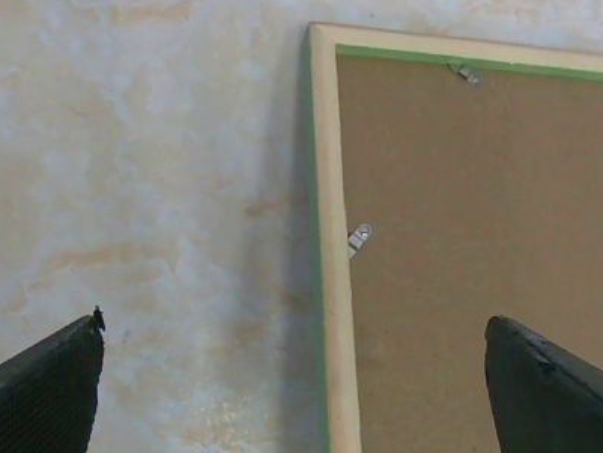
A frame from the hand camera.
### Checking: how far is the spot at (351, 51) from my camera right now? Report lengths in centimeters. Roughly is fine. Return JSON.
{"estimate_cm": 40}

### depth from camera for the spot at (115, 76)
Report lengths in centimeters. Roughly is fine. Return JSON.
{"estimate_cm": 38}

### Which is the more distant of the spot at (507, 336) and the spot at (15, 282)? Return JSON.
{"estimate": "spot at (15, 282)"}

